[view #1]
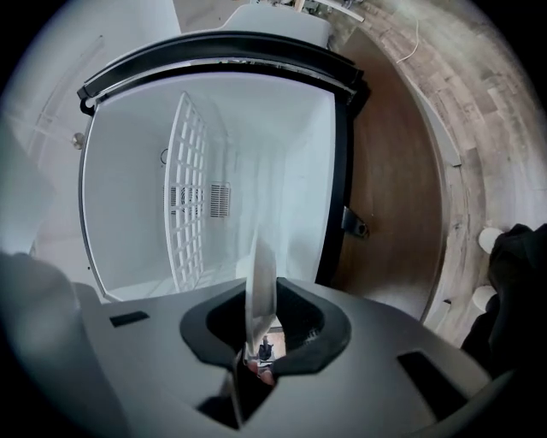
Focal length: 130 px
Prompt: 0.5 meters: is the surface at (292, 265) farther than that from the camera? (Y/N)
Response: N

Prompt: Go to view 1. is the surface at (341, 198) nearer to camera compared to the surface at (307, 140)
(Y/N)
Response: Y

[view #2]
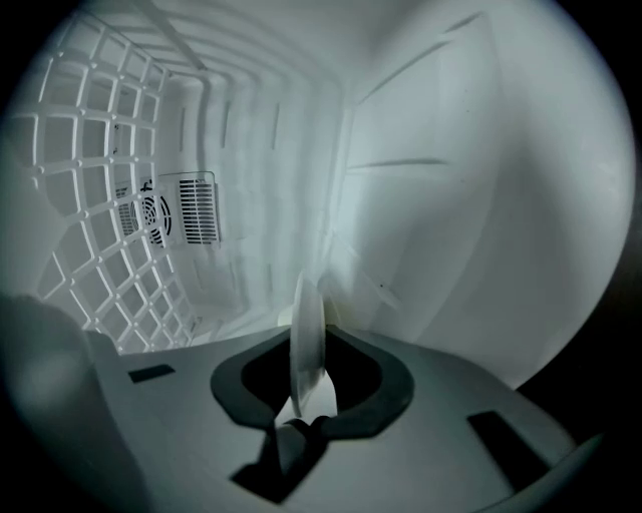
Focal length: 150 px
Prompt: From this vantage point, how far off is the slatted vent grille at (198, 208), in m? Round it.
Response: Depth: 0.16 meters.

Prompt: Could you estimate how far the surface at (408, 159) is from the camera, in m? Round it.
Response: It's 0.06 meters away.

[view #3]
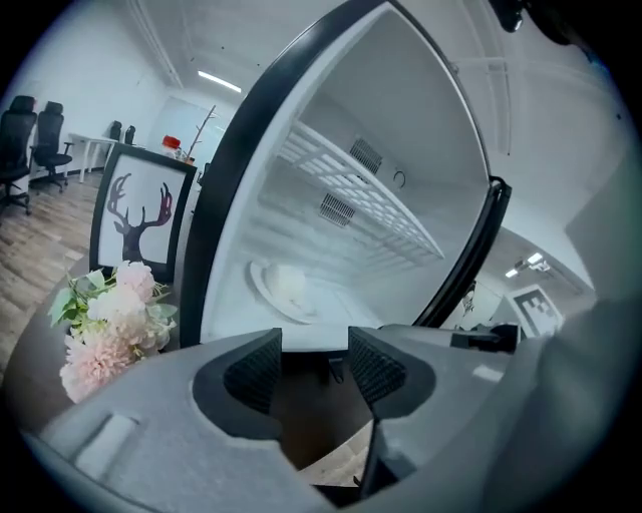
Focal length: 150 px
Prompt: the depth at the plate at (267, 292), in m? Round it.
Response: Around 0.22 meters.

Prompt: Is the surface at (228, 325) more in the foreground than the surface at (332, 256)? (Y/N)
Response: Y

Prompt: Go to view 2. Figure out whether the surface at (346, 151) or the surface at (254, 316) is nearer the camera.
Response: That would be the surface at (346, 151).

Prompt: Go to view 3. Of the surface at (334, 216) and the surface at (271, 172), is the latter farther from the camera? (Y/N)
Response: N

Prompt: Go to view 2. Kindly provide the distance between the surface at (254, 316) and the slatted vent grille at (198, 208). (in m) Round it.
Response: Roughly 0.19 meters in a straight line.

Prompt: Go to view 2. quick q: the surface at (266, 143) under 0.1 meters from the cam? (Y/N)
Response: N

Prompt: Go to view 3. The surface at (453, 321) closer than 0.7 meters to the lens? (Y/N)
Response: Y

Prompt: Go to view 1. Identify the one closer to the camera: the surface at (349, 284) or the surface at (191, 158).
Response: the surface at (349, 284)

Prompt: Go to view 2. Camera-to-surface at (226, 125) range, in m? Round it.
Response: Somewhere near 0.12 meters.

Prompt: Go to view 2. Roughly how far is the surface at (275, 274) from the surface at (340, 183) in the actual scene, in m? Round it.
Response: roughly 0.16 meters

